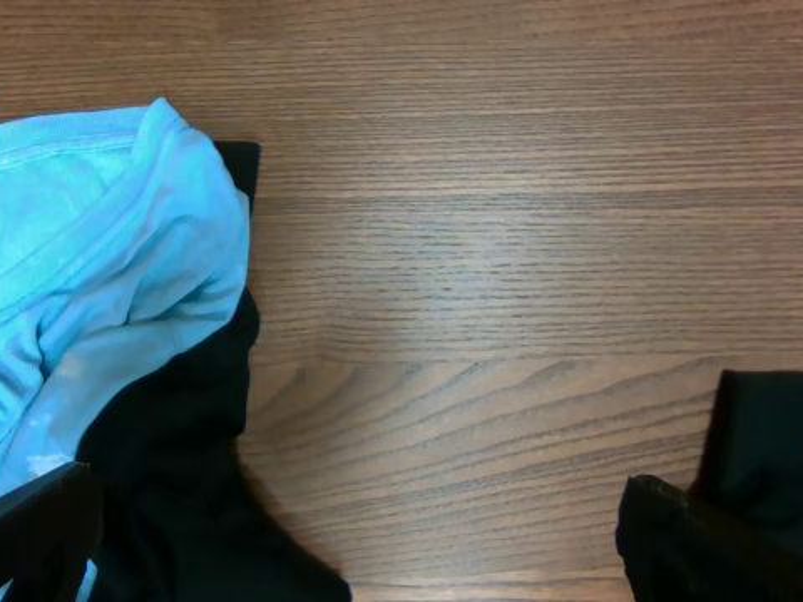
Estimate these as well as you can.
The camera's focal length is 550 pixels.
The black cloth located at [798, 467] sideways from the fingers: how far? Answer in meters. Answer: Right: 0.234 meters.
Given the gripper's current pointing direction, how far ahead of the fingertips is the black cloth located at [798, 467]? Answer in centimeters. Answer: 15.0 centimeters.
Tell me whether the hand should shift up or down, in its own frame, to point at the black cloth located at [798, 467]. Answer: Down.
